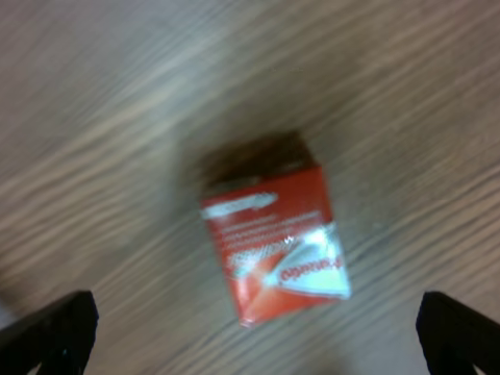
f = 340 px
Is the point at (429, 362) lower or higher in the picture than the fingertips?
lower
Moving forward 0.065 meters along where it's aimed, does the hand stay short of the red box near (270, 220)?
yes
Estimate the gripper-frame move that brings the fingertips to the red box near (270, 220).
right by 0.010 meters, then down by 0.025 meters, then forward by 0.093 meters
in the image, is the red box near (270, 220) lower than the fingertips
no
